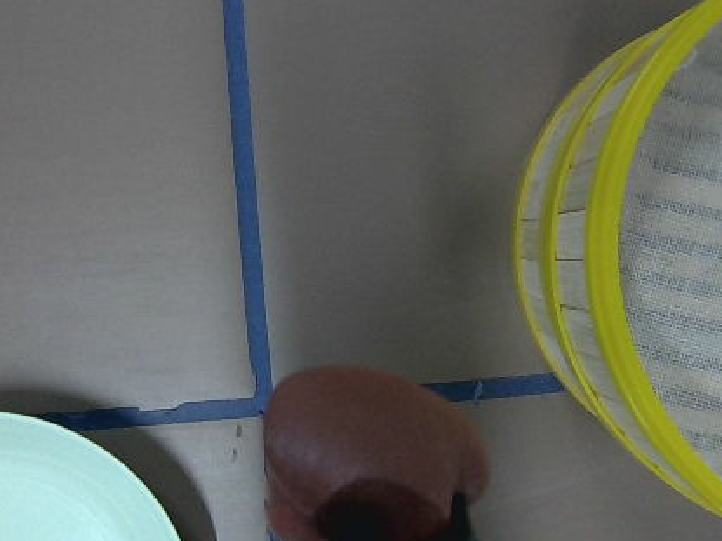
> How much is the distance from point (562, 9) to point (463, 345)? (in centimeters)
17.3 cm
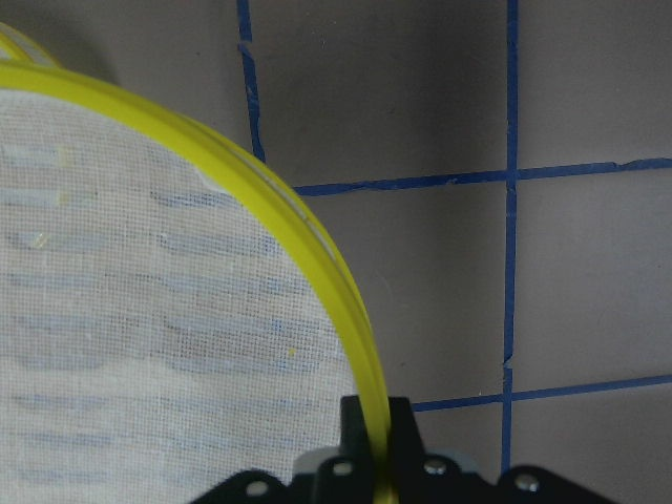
> How much is the distance from point (492, 210) to point (1, 348)? (in centimeters)
41.4 cm
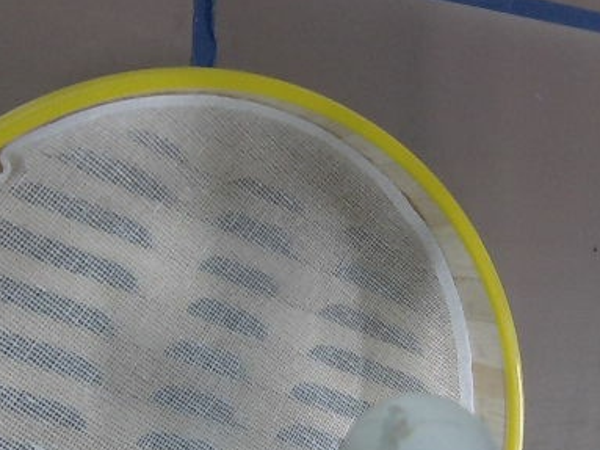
> How much is the distance from point (412, 140) to point (168, 130)? (in centimeters)
11.7 cm
